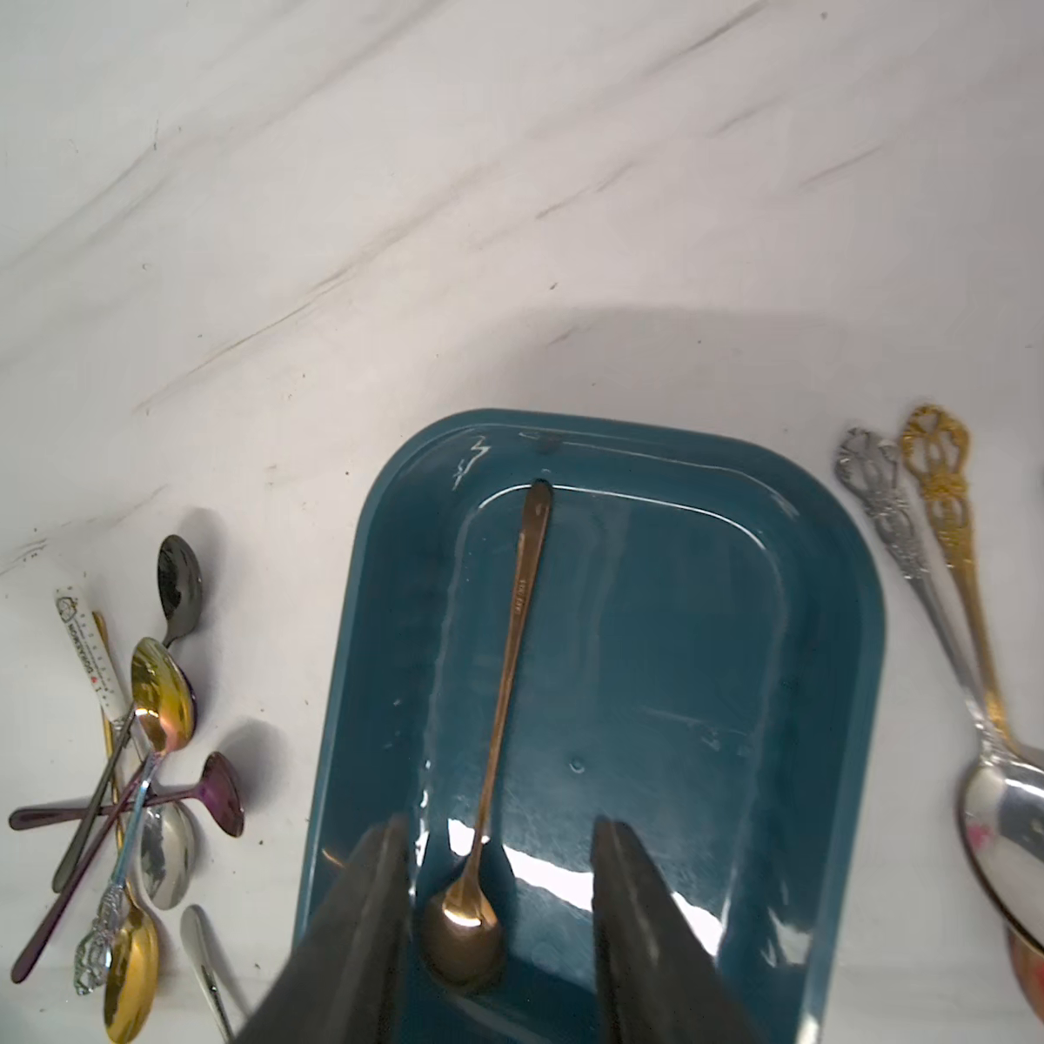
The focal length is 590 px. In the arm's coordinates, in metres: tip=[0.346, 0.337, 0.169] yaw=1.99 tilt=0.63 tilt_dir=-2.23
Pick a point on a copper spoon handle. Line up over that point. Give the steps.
Copper spoon handle: pixel (540, 498)
Where the gripper would land: (622, 686)
Gap right in the image ≈ -0.032 m
Gap up in the image ≈ 0.072 m
Image right, in the arm's axes = (cos(yaw), sin(yaw)) = (cos(1.99), sin(1.99)) = (-0.407, 0.913)
Image up, in the arm's axes = (-sin(yaw), cos(yaw)) = (-0.913, -0.407)
Move = gap right * image right + gap up * image up = -0.032 * (-0.407, 0.913) + 0.072 * (-0.913, -0.407) = (-0.053, -0.059) m
Goal = tip + move = (0.346, 0.337) + (-0.053, -0.059) = (0.293, 0.278) m
Distance to move = sqrt((-0.053)^2 + (-0.059)^2) = 0.079 m
Lined up already (within 0.02 m)? 0.079 >= 0.02, so no
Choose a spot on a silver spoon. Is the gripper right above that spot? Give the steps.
Silver spoon: pixel (1039, 842)
Where the gripper would land: (622, 686)
Gap right in the image ≈ 0.128 m
Gap up in the image ≈ -0.034 m
Image right, in the arm's axes = (cos(yaw), sin(yaw)) = (cos(1.99), sin(1.99)) = (-0.407, 0.913)
Image up, in the arm's axes = (-sin(yaw), cos(yaw)) = (-0.913, -0.407)
Move = gap right * image right + gap up * image up = 0.128 * (-0.407, 0.913) + (-0.034) * (-0.913, -0.407) = (-0.021, 0.131) m
Goal = tip + move = (0.346, 0.337) + (-0.021, 0.131) = (0.325, 0.468) m
Distance to move = sqrt((-0.021)^2 + 0.131^2) = 0.133 m
Lined up (within 0.02 m)? 0.133 >= 0.02, so no
